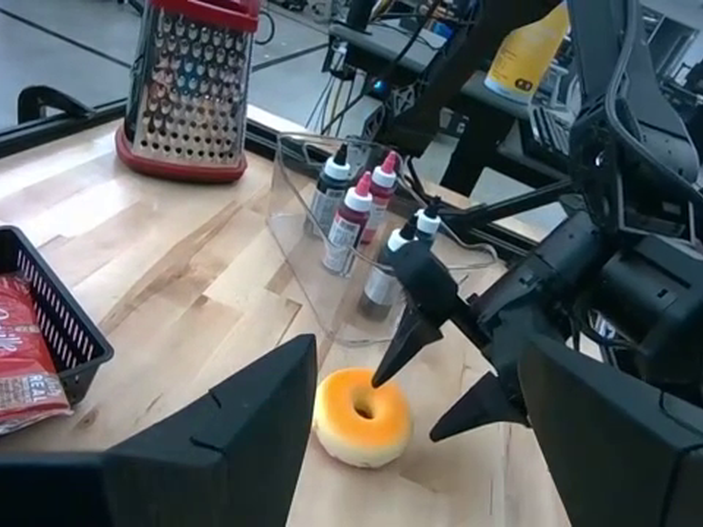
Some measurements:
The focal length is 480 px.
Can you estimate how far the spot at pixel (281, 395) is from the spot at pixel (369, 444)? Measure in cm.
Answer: Approximately 29.0 centimeters
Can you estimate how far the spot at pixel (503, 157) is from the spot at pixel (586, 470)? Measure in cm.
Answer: Approximately 103.1 centimeters
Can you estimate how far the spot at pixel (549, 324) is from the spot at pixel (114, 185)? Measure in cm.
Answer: Approximately 47.9 centimeters
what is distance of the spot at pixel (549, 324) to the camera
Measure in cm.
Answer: Approximately 32.0 centimeters
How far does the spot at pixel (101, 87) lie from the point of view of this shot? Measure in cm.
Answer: Approximately 280.5 centimeters
